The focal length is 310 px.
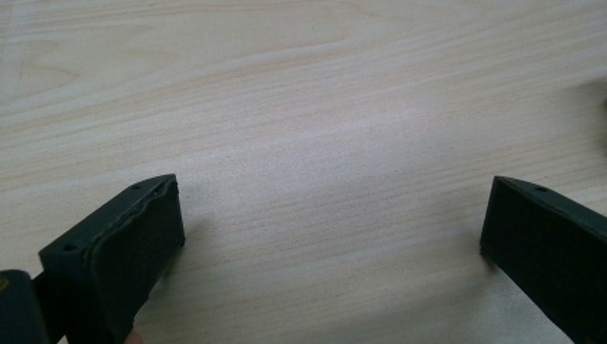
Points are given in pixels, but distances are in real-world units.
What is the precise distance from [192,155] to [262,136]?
0.03 m

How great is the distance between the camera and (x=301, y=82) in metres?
0.13

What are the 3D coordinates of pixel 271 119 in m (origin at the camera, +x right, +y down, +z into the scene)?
(-0.012, -0.020, 0.118)

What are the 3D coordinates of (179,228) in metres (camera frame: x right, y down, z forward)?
(-0.035, 0.016, 0.087)

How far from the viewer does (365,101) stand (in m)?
0.12

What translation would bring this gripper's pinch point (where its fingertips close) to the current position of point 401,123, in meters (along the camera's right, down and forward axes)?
(0.027, -0.026, 0.003)

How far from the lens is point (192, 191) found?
0.346ft

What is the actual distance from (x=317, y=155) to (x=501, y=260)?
0.207 ft

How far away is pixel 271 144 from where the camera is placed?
11.3 cm

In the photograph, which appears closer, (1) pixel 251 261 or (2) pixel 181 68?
(1) pixel 251 261

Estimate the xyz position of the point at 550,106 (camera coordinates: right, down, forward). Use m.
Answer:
(0.096, -0.025, 0.120)

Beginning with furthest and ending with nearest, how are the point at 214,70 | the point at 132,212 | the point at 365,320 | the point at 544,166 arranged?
the point at 214,70, the point at 544,166, the point at 365,320, the point at 132,212

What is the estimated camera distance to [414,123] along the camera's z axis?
0.12 m

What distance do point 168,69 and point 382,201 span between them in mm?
101

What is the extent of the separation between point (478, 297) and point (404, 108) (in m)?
0.07

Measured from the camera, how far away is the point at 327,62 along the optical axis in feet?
0.43

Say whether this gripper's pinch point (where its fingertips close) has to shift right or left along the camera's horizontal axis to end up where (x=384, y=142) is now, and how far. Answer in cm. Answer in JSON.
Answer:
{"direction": "right", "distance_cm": 2.0}

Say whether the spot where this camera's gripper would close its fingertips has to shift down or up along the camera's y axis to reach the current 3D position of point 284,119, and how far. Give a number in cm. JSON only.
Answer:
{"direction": "up", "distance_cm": 2.7}

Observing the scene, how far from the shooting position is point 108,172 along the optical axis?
0.356 ft

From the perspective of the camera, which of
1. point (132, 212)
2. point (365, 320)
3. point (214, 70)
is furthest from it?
point (214, 70)

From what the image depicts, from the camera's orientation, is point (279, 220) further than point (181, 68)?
No

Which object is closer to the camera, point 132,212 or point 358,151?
point 132,212

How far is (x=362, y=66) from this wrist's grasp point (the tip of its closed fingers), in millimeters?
56

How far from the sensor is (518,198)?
0.07 metres

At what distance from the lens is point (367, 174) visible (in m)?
0.11

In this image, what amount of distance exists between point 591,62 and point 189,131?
0.548ft
